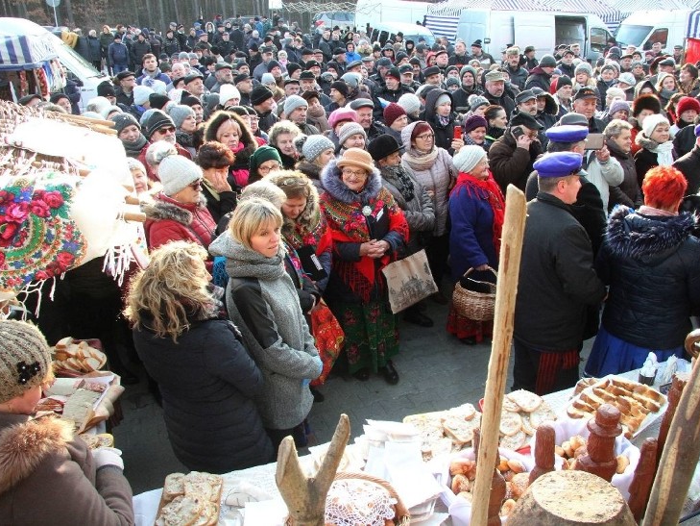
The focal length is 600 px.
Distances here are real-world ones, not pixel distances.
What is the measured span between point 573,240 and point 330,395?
2.09m

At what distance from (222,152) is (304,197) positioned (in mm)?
848

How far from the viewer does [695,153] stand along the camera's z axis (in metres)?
4.75

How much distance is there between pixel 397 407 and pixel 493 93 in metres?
5.71

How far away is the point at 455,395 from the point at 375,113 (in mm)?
5238

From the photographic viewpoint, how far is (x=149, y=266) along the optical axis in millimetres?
2529

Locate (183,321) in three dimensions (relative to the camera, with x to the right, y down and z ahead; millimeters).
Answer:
(-687, 242, 2502)

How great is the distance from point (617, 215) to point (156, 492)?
262cm

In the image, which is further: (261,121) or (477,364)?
(261,121)

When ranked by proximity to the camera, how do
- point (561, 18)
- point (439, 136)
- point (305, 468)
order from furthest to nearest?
point (561, 18) → point (439, 136) → point (305, 468)

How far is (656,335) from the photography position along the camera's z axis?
3.14 metres

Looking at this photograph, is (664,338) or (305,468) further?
(664,338)

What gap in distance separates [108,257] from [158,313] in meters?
0.47

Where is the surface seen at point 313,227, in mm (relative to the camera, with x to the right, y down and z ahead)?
(-230, -225, 3799)

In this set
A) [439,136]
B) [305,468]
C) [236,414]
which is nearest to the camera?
[305,468]

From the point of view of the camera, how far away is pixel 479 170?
4.61 m

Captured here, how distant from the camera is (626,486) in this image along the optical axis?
6.05 feet

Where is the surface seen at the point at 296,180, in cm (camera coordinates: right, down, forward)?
(-33, -50, 366)

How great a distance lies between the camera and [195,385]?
8.63ft

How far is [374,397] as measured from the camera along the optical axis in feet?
13.9

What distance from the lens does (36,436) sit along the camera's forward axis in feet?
5.44

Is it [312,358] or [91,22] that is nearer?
[312,358]

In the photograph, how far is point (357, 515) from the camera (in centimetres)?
164
